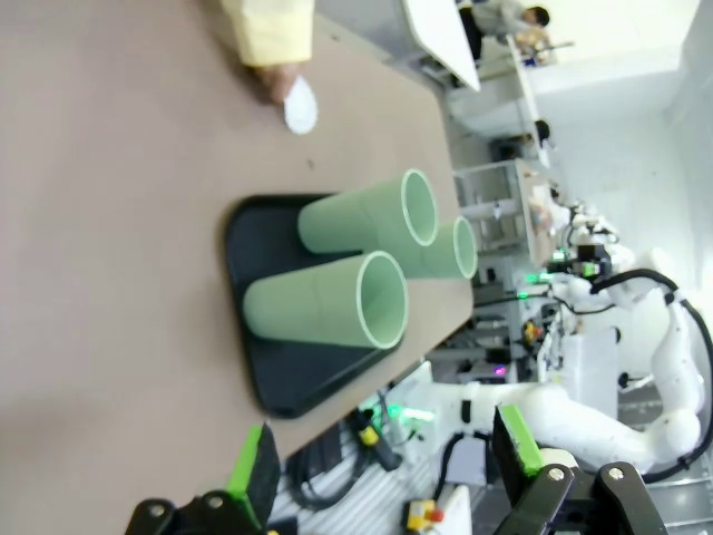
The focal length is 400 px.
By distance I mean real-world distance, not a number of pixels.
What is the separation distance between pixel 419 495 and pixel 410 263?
0.77 m

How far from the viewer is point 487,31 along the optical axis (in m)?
3.01

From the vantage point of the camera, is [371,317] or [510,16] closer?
[371,317]

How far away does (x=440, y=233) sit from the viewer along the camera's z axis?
21.55 inches

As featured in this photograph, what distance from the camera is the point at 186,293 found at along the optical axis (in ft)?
1.23

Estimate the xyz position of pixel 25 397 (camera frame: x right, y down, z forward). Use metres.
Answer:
(-0.258, 0.096, 0.230)

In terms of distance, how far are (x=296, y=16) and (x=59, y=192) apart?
325 millimetres

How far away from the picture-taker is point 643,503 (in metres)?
0.07

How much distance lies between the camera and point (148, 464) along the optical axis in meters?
0.31

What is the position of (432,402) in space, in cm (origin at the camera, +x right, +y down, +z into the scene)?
(17.9, 30.3, 91.9)

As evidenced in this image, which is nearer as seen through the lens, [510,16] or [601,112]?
[510,16]

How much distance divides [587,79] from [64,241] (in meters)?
3.91

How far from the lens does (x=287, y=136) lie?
51.7cm

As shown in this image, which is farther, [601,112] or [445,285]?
[601,112]

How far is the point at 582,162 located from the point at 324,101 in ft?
15.47

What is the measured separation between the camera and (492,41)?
3.35 meters

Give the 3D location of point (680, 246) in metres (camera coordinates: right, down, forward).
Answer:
(3.759, -0.321, 3.661)

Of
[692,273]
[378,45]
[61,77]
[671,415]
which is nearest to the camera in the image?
[61,77]

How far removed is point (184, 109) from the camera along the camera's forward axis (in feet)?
1.26

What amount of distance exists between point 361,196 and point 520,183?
1.77 metres

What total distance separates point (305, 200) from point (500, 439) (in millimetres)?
443

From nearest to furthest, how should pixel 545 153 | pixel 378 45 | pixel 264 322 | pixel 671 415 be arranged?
pixel 264 322 → pixel 671 415 → pixel 378 45 → pixel 545 153

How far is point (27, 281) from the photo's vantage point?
0.24 meters
